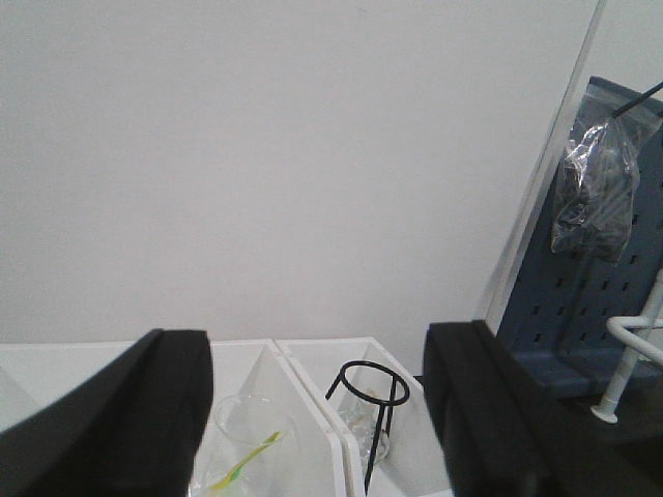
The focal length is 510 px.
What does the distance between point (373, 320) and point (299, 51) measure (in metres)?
0.41

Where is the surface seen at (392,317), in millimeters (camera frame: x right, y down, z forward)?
(121, 139, 800)

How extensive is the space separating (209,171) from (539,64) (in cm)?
51.3

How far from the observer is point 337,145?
65.1 centimetres

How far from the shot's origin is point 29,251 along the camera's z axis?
1.758ft

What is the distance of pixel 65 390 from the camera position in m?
0.53

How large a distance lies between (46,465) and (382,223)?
0.68 meters

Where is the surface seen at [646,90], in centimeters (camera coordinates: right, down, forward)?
(56.3, -23.6, 86.3)

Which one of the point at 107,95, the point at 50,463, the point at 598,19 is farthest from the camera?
the point at 598,19

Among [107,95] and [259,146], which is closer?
[107,95]

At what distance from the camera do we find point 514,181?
0.82m

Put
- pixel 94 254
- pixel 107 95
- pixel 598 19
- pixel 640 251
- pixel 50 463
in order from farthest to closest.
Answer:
1. pixel 640 251
2. pixel 598 19
3. pixel 94 254
4. pixel 107 95
5. pixel 50 463

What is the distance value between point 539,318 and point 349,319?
1.273 ft

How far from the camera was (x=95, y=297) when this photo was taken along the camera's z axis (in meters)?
0.58

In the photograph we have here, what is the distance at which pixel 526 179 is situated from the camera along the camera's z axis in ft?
2.71

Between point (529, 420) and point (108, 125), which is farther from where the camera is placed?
point (108, 125)

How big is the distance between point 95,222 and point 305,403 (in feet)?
0.97

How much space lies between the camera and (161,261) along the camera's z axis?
1.973 feet

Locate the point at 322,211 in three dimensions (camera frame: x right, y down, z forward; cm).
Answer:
(1.0, -2.3, 67.5)

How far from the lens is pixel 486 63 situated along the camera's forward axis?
2.327ft

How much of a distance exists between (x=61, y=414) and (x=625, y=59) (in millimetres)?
962

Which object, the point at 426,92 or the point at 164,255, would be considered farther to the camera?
the point at 426,92

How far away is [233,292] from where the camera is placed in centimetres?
65.8
